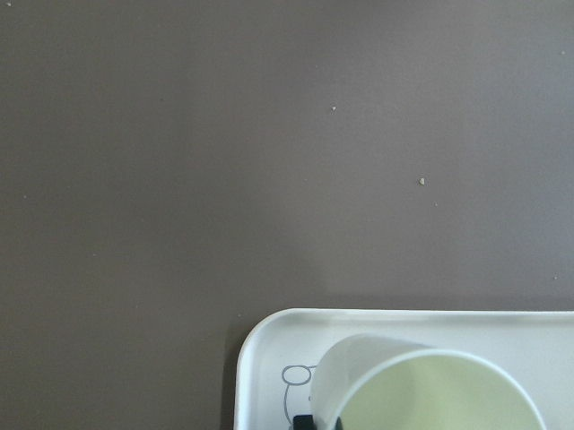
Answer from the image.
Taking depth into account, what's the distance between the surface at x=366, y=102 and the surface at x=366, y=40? About 4.5 centimeters
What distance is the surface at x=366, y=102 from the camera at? About 28.8 centimeters
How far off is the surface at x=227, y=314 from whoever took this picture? About 25.2 centimeters
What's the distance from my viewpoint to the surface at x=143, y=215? About 24.6 centimeters
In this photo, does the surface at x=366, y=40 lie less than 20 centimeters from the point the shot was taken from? No
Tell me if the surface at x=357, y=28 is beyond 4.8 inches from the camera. Yes
